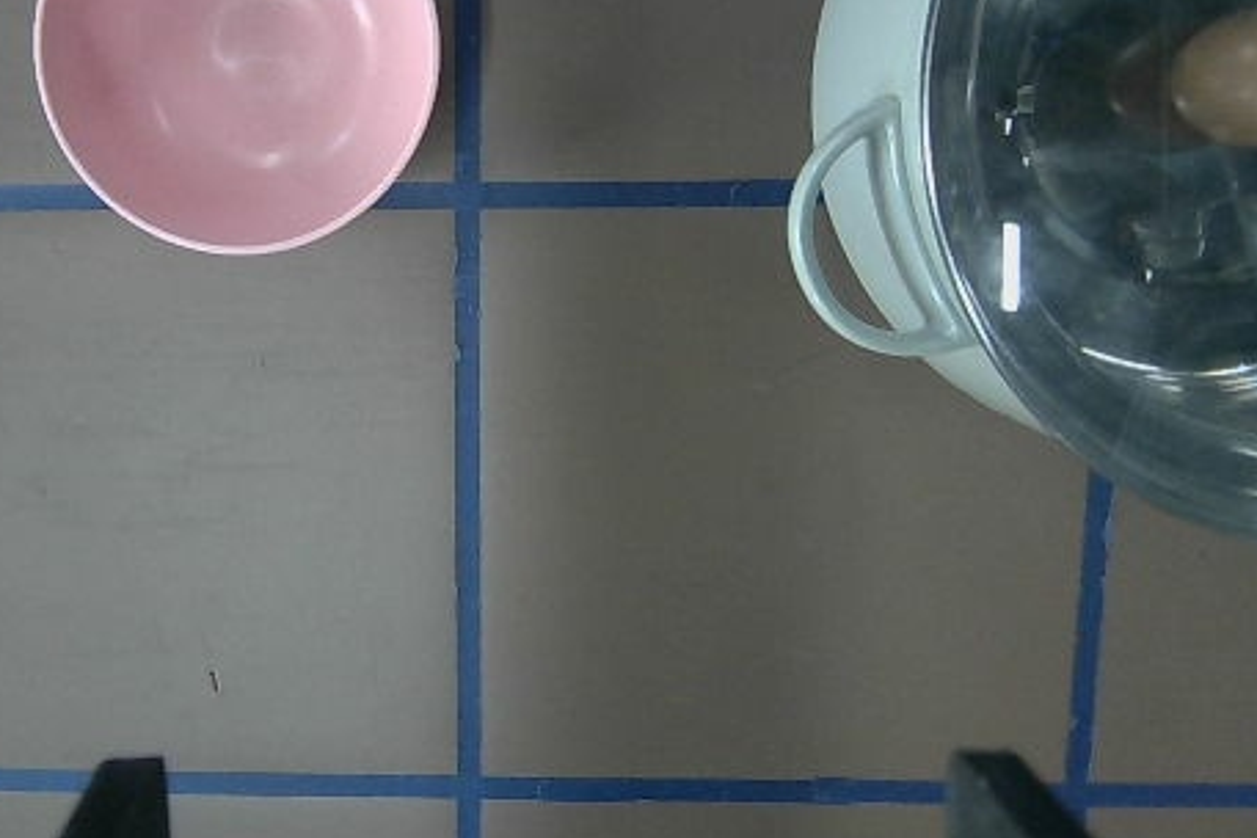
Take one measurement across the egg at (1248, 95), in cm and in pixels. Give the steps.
Real size: about 4.0 cm
Endpoints: (1248, 12), (1248, 144)
Apparent size = 144 - 12 = 132 px
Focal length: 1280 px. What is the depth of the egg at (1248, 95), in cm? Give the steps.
Depth = focal length * real size / apparent size = 1280 * 4.0 / 132 = 38.8 cm
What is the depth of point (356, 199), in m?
0.42
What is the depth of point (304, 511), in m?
0.50
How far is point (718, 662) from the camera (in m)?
0.50
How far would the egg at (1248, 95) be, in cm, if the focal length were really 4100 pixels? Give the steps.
Depth = focal length * real size / apparent size = 4100 * 4.0 / 132 = 124.2 cm
